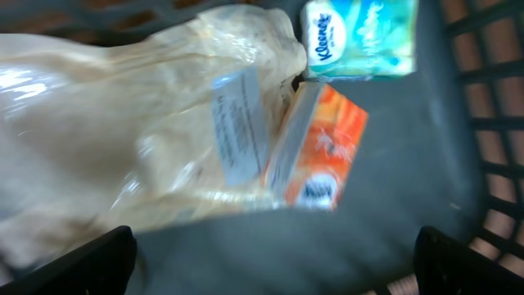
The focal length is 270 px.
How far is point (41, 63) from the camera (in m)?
0.143
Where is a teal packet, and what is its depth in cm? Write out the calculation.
Location: (359, 31)
Edge pixels: (302, 40), (414, 40)
Size in the image = 414 - 302 = 112 px
True size ≈ 8.0 cm
Distance = focal length * true size / size in the image = 270 * 8.0 / 112 = 19.3 cm
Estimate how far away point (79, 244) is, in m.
0.192
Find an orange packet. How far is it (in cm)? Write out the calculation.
Location: (324, 122)
Edge pixels: (295, 206), (336, 92)
Size in the image = sqrt((336 - 295)^2 + (206 - 92)^2) = 121 px
True size ≈ 7.8 cm
Distance = focal length * true size / size in the image = 270 * 7.8 / 121 = 17.4 cm
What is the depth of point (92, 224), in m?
0.192
